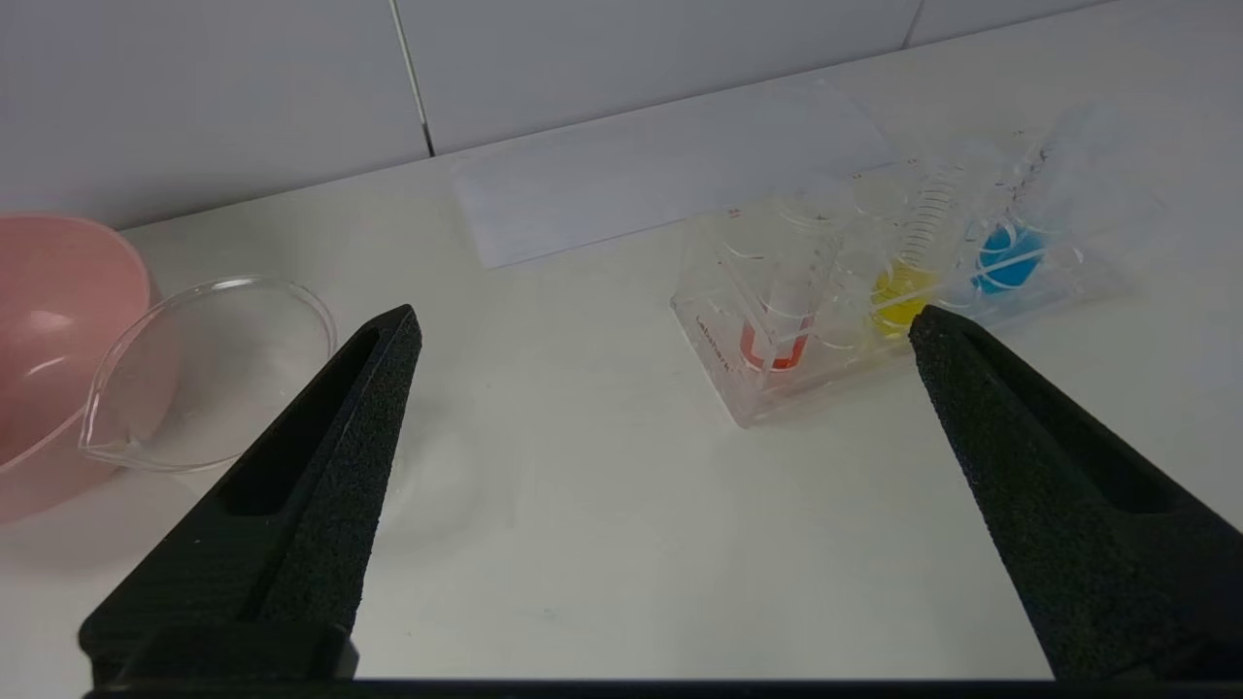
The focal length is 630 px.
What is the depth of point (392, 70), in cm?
37.9
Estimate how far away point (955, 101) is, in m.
0.483
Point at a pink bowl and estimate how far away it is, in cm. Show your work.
Pixel: (75, 284)
Opposite edges: (76, 218), (76, 494)
Size in pixels = 494 − 218 = 276 px
Real size ≈ 12.8 cm
Depth = focal length × real size / size in pixels = 630 × 12.8 / 276 = 29.2 cm
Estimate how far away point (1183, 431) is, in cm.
33.3
